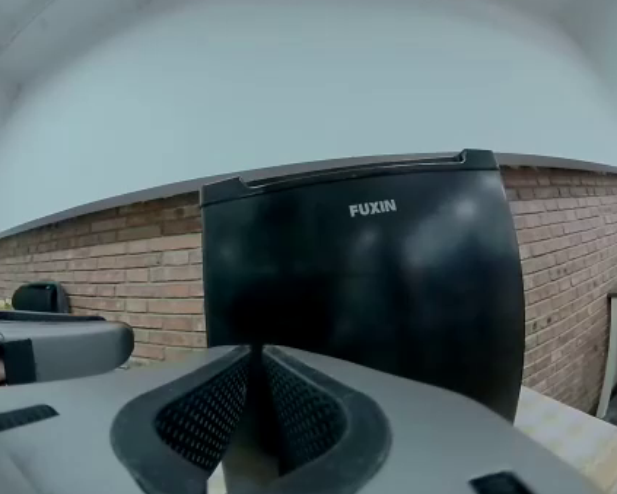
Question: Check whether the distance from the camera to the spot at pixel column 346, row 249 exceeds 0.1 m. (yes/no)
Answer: Yes

